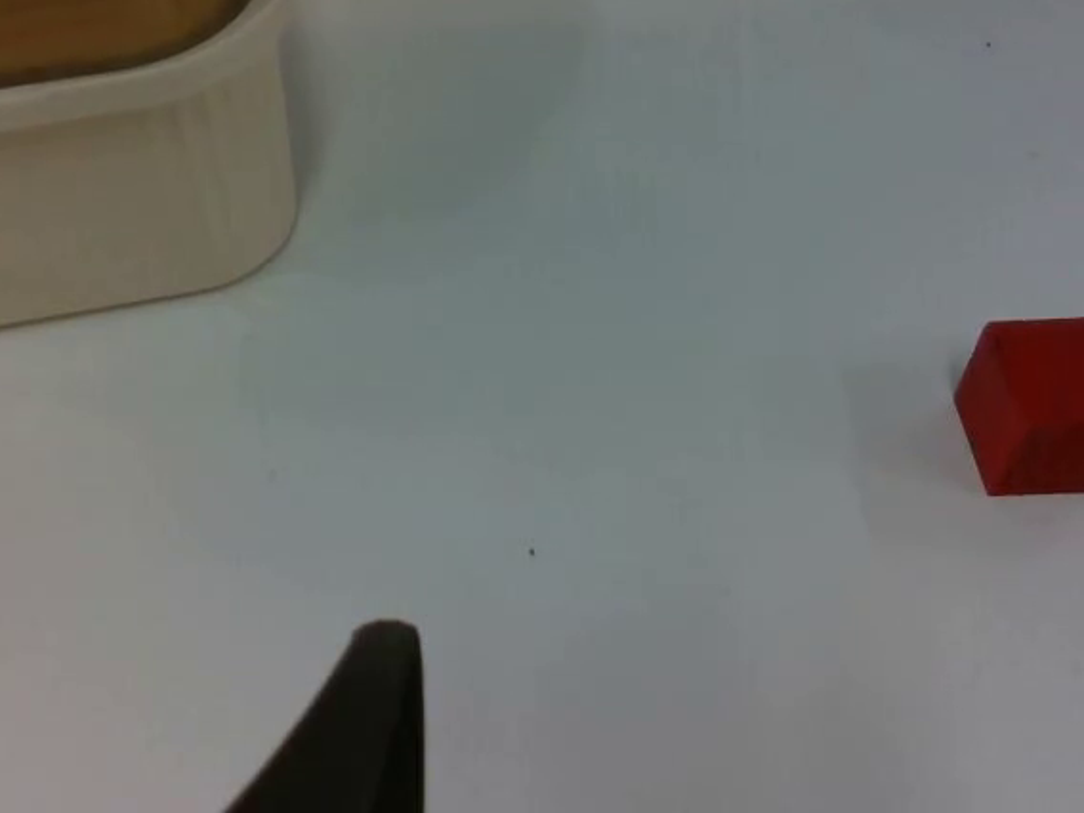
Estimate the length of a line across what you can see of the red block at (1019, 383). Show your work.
Real size ≈ 6.7 cm
Edge pixels: (1019, 321), (1019, 495)
Size in the image = 495 − 321 = 174 px
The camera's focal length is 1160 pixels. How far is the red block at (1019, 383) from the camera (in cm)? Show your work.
Depth = focal length × real size / size in the image = 1160 × 6.7 / 174 = 44.7 cm
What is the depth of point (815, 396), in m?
0.495
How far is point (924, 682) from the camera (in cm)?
41.1
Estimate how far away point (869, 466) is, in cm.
47.1
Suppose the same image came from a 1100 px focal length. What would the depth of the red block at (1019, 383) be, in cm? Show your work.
Depth = focal length × real size / size in the image = 1100 × 6.7 / 174 = 42.4 cm
